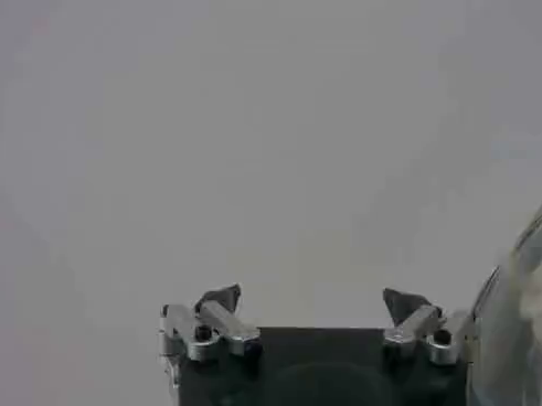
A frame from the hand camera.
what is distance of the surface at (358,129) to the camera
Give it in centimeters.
About 58.9 centimeters from the camera.
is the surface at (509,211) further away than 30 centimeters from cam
Yep.
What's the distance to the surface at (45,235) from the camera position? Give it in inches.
The camera is 28.6 inches from the surface at (45,235).
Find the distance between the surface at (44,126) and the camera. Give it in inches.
The camera is 29.2 inches from the surface at (44,126).
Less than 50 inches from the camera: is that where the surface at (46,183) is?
Yep.
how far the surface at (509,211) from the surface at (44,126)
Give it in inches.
The distance is about 33.5 inches.
